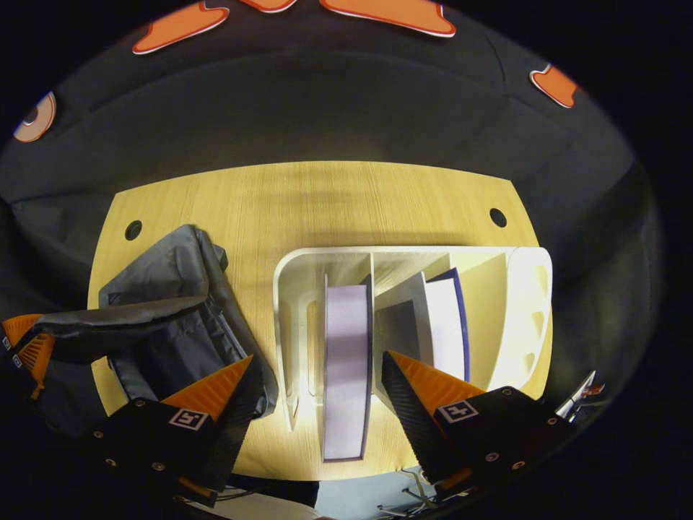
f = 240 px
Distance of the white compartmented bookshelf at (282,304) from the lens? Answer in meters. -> 0.214
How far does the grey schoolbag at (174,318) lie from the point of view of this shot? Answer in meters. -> 0.287
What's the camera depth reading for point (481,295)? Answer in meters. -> 0.267
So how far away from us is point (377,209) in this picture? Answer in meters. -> 0.448
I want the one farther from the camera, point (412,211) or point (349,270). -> point (412,211)
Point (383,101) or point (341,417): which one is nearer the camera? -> point (341,417)
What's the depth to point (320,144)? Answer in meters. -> 0.409
